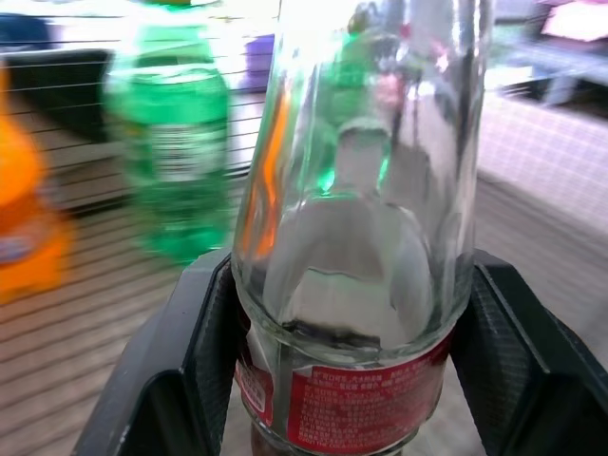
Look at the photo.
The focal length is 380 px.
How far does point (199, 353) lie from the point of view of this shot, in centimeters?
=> 6.3 cm
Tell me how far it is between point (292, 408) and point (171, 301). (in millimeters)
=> 31 mm
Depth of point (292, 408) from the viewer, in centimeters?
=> 7.1 cm
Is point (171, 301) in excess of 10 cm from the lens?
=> No
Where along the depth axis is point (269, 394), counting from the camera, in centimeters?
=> 7.3 cm
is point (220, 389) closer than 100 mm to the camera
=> Yes
